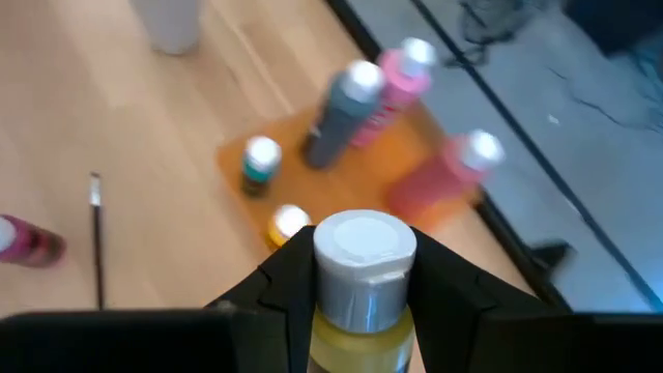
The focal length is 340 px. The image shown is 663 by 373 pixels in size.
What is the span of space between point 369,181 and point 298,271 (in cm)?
36.6

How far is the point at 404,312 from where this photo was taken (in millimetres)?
91

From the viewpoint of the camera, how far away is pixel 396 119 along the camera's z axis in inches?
18.82

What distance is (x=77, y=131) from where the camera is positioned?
35.7 centimetres

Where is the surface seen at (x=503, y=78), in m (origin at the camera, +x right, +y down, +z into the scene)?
(0.955, -0.581, 1.837)

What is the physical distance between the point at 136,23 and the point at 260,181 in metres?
0.276

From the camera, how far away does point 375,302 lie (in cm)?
8.1

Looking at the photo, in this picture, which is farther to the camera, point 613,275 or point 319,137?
point 613,275

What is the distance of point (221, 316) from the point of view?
3.5 centimetres

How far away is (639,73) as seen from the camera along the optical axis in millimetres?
2219

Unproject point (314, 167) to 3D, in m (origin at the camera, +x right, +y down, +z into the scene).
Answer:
(-0.019, -0.020, 0.414)

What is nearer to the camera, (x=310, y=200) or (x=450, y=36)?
(x=310, y=200)

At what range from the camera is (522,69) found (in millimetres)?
1904

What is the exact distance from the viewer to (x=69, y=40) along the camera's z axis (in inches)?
15.19

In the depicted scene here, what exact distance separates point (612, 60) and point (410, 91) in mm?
2659

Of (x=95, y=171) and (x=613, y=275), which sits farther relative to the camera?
(x=613, y=275)

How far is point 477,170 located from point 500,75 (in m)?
1.833
